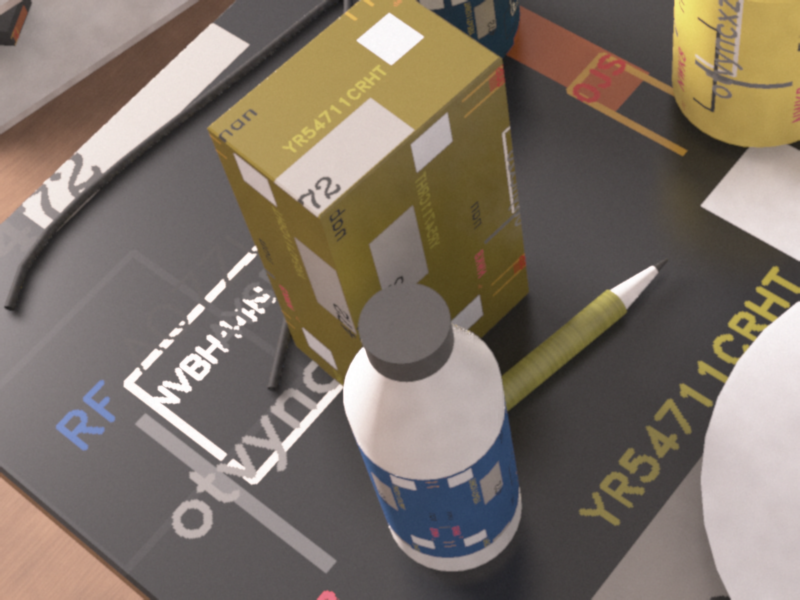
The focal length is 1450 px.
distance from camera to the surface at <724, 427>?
58.5 cm
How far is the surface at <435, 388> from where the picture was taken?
48.0 cm
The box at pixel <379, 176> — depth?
49.8 cm
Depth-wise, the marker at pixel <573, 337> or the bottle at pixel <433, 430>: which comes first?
the bottle
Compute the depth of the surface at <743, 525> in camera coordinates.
56.5 cm
